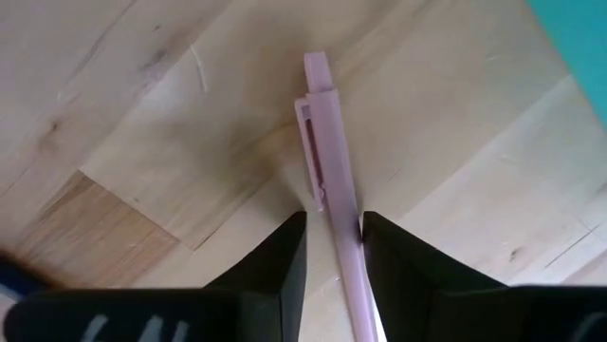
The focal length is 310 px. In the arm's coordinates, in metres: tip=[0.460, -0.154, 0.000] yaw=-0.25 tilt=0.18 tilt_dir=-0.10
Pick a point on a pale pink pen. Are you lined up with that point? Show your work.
Pale pink pen: at (331, 162)
Spot straight below the gripper: (336, 218)
Offset right in the image: about -0.003 m
Offset up in the image: about 0.021 m
Image right, in the arm's axes = (cos(yaw), sin(yaw)) = (cos(-0.25), sin(-0.25)) = (0.969, -0.247)
Image up, in the arm's axes = (-sin(yaw), cos(yaw)) = (0.247, 0.969)
Move = offset right * image right + offset up * image up = -0.003 * (0.969, -0.247) + 0.021 * (0.247, 0.969) = (0.002, 0.021) m
Target = tip + move = (0.460, -0.154) + (0.002, 0.021) = (0.462, -0.133) m
Distance to move = sqrt(0.002^2 + 0.021^2) = 0.021 m
Lined up (within 0.02 m)? 0.021 >= 0.02, so no
